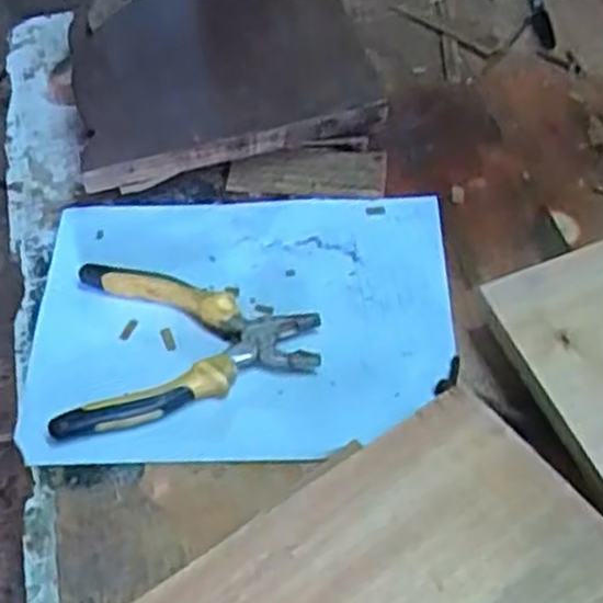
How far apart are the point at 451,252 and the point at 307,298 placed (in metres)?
0.107

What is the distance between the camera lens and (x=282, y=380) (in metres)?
0.544

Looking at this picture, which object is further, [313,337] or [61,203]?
[61,203]

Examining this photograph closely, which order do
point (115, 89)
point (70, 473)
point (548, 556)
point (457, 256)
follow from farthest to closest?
point (115, 89), point (457, 256), point (70, 473), point (548, 556)

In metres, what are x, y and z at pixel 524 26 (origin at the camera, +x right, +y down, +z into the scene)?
(0.194, -0.239, 0.778)

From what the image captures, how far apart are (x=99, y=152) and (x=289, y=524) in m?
0.318

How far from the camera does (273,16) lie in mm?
707

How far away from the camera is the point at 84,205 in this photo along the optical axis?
64.7 centimetres

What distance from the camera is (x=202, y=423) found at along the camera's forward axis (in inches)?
20.79

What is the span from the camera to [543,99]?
71.6cm

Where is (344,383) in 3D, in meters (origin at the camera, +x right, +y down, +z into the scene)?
(0.027, 0.051, 0.540)

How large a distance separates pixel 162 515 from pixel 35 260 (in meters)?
0.234

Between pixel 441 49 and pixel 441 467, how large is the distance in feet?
1.390

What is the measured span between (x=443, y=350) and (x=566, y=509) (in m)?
0.143

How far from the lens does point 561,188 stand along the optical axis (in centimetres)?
65.2

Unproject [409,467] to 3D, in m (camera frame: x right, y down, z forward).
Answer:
(0.057, 0.088, 0.458)

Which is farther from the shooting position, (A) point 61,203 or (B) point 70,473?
(A) point 61,203

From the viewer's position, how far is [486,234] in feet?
2.026

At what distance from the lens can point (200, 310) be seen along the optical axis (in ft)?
1.850

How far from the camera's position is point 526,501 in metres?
0.445

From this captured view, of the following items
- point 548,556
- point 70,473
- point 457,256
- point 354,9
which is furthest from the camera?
point 354,9

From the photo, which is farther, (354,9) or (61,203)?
(354,9)

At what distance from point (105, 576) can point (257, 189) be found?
12.16 inches
